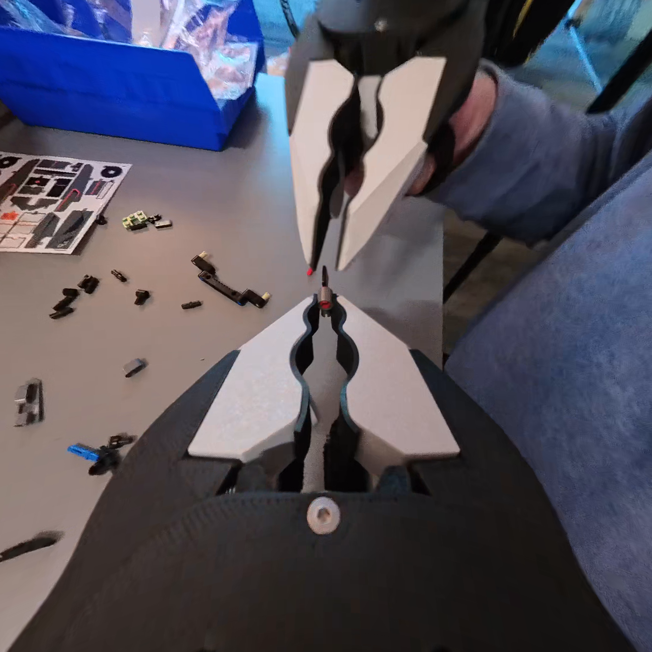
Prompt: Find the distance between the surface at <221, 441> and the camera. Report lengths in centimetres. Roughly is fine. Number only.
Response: 7

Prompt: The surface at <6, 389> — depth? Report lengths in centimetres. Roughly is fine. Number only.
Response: 22

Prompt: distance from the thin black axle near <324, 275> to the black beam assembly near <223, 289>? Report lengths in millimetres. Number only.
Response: 141

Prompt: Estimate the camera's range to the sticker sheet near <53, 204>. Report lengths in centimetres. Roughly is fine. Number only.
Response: 30

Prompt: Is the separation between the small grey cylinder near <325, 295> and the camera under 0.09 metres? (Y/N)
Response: N

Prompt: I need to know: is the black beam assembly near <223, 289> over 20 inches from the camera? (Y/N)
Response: N

